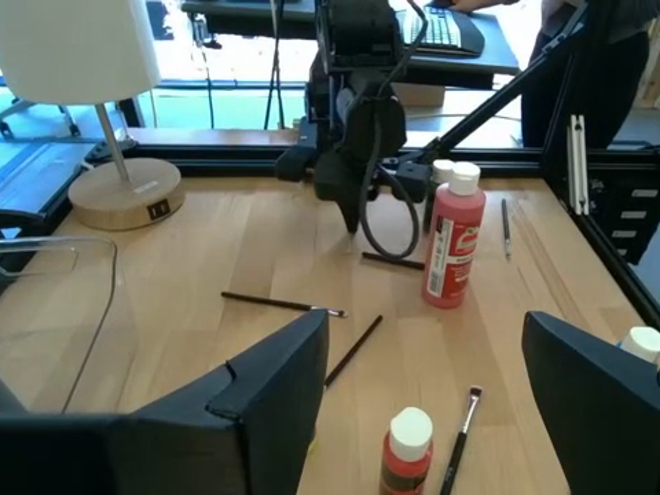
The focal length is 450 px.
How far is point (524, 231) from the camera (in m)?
0.627
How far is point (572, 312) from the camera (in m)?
0.507
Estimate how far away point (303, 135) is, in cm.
75.8
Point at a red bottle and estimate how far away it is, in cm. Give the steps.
Pixel: (459, 198)
Edge pixels: (431, 231), (476, 238)
Size in pixels = sqrt((476 - 431)**2 + (238 - 231)**2) = 46 px
Real size ~ 4.5 cm
Distance = focal length * real size / size in pixels = 450 * 4.5 / 46 = 44.0 cm
